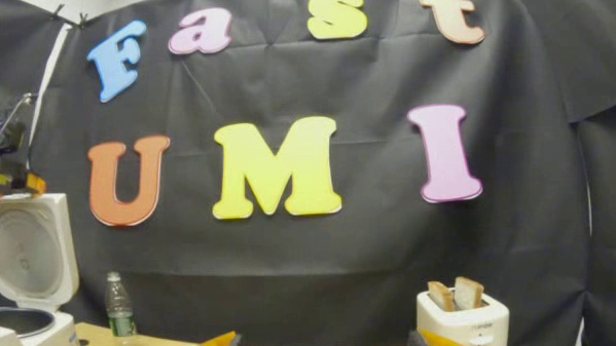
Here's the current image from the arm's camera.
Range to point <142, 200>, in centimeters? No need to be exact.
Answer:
88 cm
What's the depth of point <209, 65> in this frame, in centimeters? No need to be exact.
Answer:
99 cm
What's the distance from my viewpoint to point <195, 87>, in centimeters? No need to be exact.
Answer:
97 cm
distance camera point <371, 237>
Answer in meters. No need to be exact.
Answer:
0.80 m
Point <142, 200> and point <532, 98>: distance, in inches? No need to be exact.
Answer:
48 in
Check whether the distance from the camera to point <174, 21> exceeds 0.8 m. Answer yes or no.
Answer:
yes
